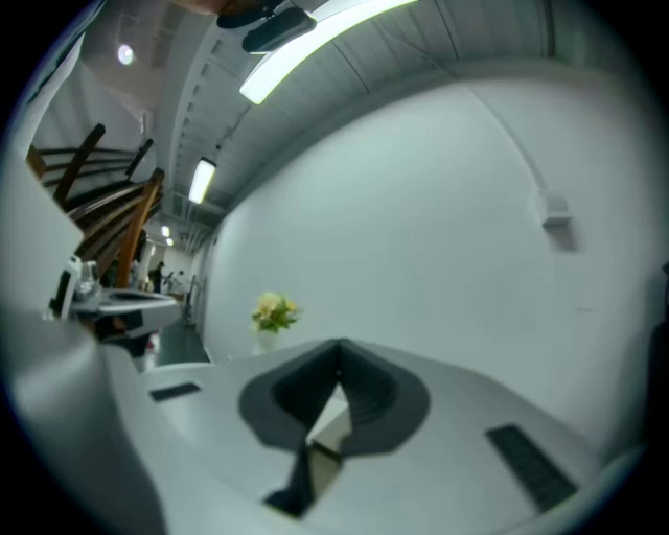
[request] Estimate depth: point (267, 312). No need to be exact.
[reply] 40 centimeters
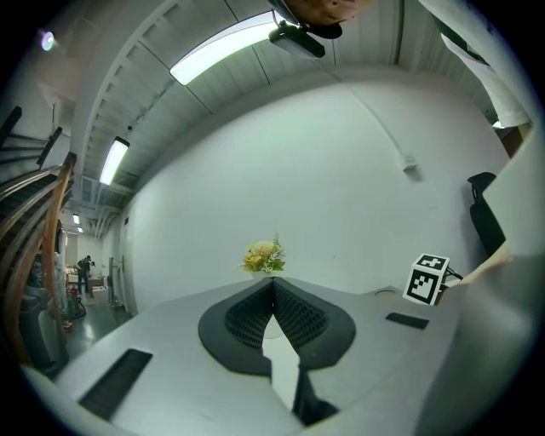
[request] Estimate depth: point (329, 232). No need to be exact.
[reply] 55 centimeters
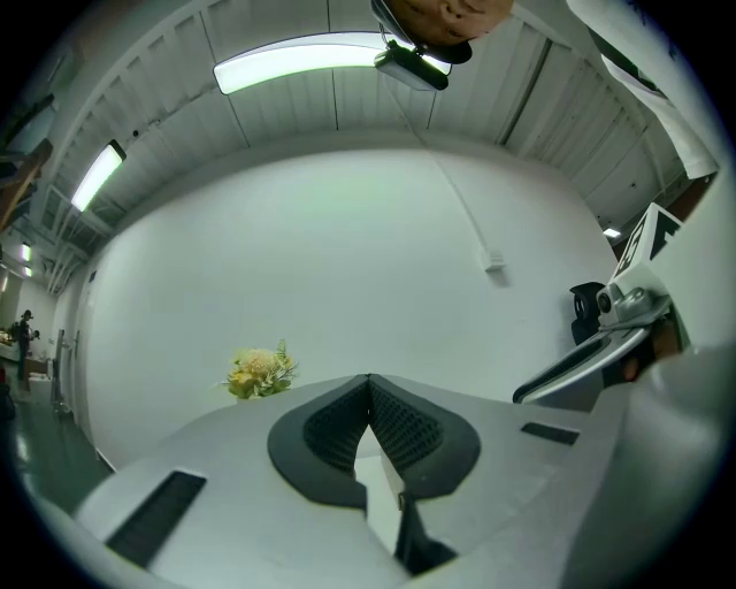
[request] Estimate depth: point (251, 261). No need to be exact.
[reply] 61 centimeters
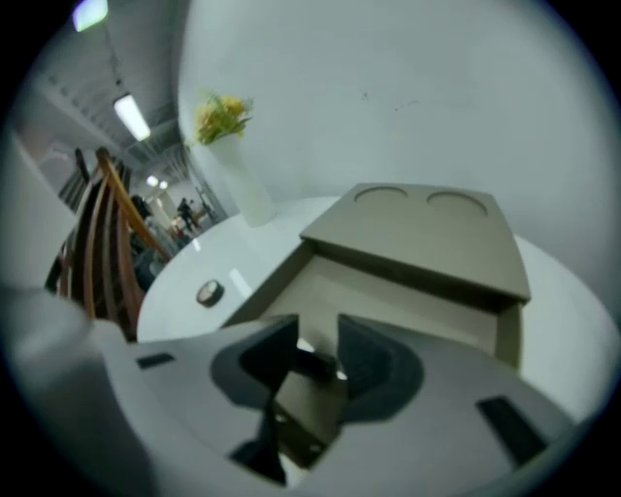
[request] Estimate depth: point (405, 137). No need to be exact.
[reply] 20 centimeters
